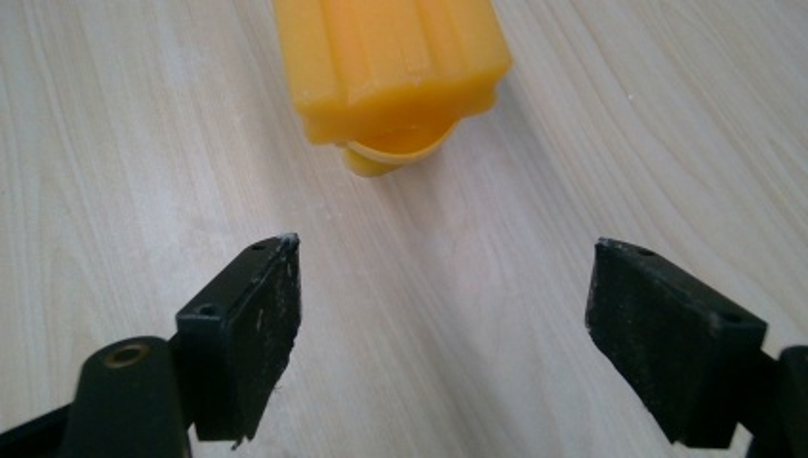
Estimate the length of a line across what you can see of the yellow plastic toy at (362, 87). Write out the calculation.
Physical span ~ 6.7 cm
Endpoints: (290, 87), (494, 87)
Span in the image = 494 - 290 = 204 px
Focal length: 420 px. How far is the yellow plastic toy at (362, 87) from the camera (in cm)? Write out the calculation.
Depth = focal length * physical span / span in the image = 420 * 6.7 / 204 = 13.8 cm
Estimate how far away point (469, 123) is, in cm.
22.0
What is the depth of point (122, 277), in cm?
19.5
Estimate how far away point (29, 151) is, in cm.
21.0
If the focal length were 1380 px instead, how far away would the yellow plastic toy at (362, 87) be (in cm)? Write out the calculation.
Depth = focal length * physical span / span in the image = 1380 * 6.7 / 204 = 45.3 cm
